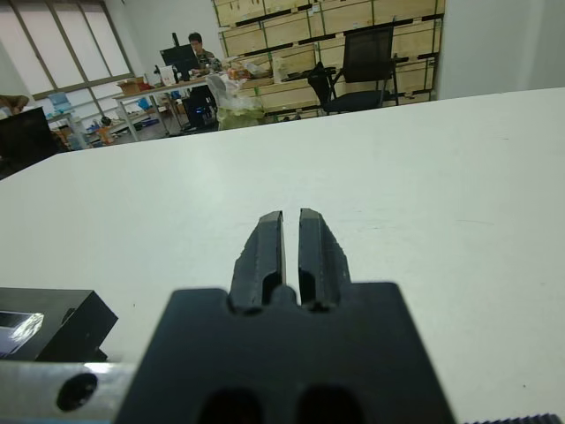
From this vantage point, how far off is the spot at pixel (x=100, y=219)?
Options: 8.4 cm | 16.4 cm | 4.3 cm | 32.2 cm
32.2 cm
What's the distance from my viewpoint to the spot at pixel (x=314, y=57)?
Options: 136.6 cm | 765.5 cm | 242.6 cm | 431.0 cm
242.6 cm
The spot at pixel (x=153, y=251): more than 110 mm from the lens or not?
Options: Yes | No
Yes
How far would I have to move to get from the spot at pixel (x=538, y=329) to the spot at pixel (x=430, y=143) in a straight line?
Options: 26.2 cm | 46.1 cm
26.2 cm
